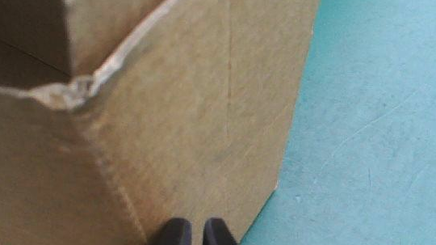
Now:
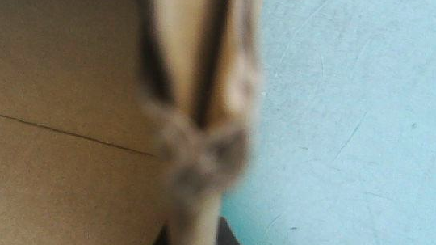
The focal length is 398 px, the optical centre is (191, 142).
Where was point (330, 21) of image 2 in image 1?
[384, 137]
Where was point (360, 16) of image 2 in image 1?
[418, 138]
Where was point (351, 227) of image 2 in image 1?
out of view
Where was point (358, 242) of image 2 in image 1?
out of view
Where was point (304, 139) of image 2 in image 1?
out of view
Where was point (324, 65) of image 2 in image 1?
[372, 181]
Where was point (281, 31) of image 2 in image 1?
[327, 137]
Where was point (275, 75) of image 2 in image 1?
[314, 181]
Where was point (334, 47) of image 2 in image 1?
[386, 165]
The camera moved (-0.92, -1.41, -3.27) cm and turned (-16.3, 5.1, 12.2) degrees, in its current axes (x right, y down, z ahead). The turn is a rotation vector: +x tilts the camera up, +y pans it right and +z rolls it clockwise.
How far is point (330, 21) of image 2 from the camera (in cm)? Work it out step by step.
Match in image 1: (384, 137)
Lens distortion: small
With the camera's turn undone = (384, 137) rotated by (16.3, -5.1, -12.2) degrees = (334, -15)
Disparity in y = -15 - 21 = -36 px
Pixels from centre = -15 - 142 = -157 px
Depth = (focal length * move down - pixels from centre * move ahead) / disparity = (398 * (-1.41) - (-157) * (-3.27)) / (-36) = (-561.18 - 513.39) / (-36) = -1074.57 / (-36) = 29.8 cm
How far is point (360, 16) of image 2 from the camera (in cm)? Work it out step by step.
Match in image 1: (418, 138)
Lens distortion: small
With the camera's turn undone = (418, 138) rotated by (16.3, -5.1, -12.2) degrees = (367, -21)
Disparity in y = -21 - 16 = -37 px
Pixels from centre = -21 - 142 = -163 px
Depth = (focal length * move down - pixels from centre * move ahead) / disparity = (398 * (-1.41) - (-163) * (-3.27)) / (-37) = (-561.18 - 533.01) / (-37) = -1094.19 / (-37) = 29.6 cm
